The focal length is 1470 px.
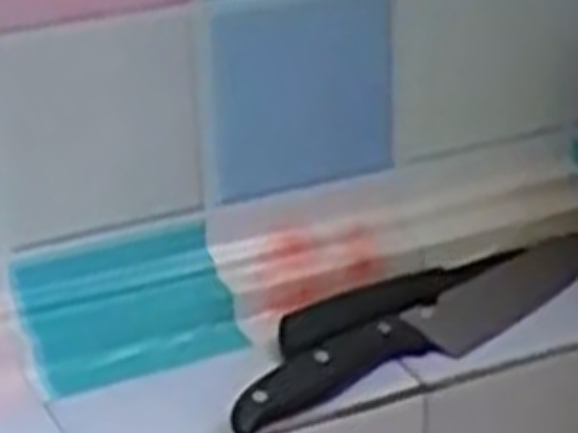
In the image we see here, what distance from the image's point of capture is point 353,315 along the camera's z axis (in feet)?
2.134

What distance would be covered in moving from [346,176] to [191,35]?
4.39 inches

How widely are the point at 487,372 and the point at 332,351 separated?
71 mm

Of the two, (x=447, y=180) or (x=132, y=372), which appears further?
(x=447, y=180)

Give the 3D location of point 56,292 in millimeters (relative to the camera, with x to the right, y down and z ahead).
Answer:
(-102, 34, 641)

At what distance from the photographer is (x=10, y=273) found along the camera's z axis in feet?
2.075

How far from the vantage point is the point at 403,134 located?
2.299 ft

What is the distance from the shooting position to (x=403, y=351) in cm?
63.2

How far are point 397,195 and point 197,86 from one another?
121 mm

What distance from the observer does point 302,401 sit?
23.53 inches

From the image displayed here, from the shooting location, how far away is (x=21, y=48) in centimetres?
59.7

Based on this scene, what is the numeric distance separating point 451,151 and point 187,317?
15.6 centimetres

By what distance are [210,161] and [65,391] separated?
12.3 cm

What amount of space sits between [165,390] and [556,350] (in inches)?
6.85

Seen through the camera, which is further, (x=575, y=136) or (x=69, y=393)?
(x=575, y=136)

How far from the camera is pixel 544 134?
742 millimetres

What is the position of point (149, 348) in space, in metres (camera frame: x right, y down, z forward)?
(-0.062, 0.059, 0.654)

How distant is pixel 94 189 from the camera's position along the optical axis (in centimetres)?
63.9

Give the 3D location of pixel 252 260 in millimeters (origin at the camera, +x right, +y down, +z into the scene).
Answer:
(-17, 21, 688)

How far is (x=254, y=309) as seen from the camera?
660mm
